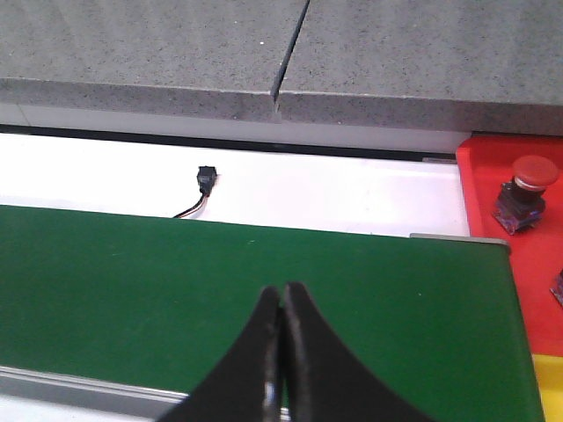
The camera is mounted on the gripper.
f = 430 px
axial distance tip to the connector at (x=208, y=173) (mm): 391
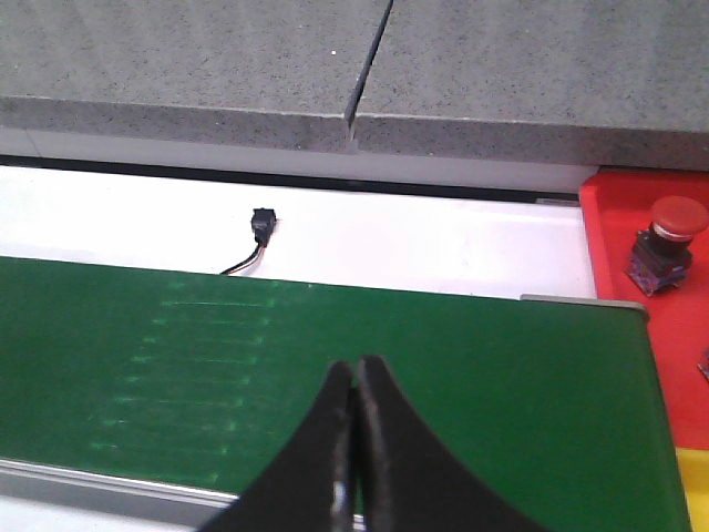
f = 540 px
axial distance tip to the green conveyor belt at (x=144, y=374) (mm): 195
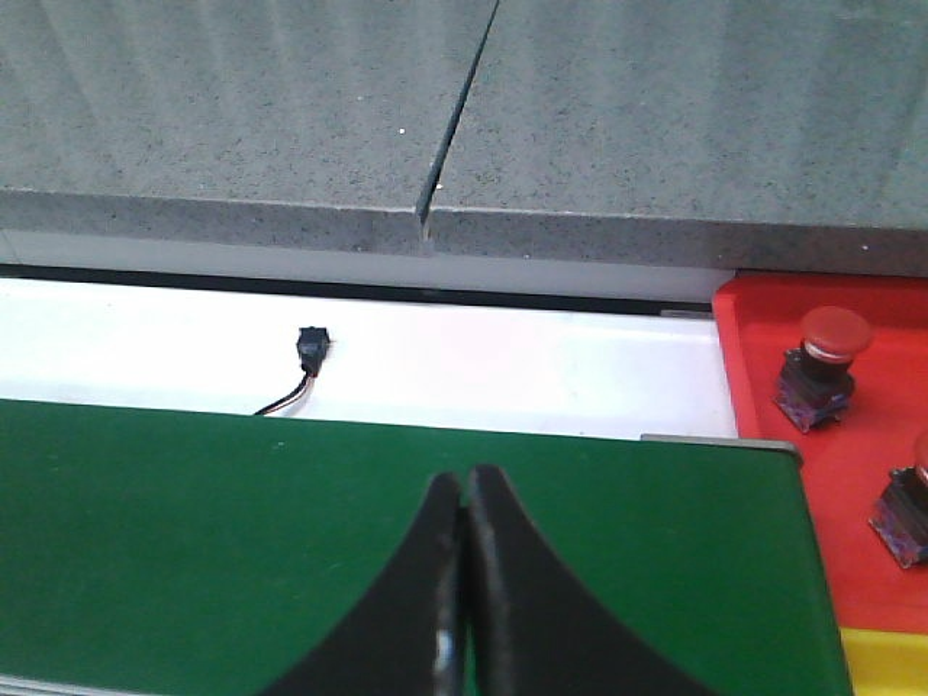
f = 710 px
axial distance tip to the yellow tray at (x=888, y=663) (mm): 165
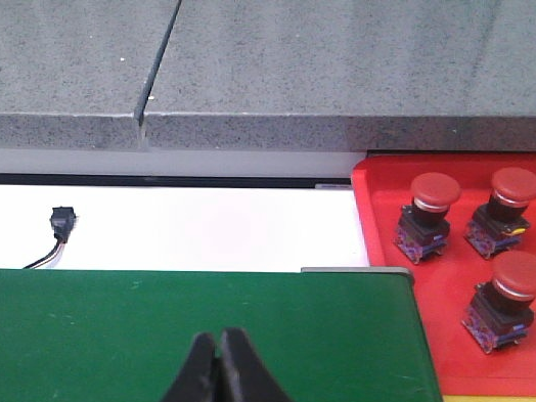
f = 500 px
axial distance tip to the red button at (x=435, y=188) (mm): 293
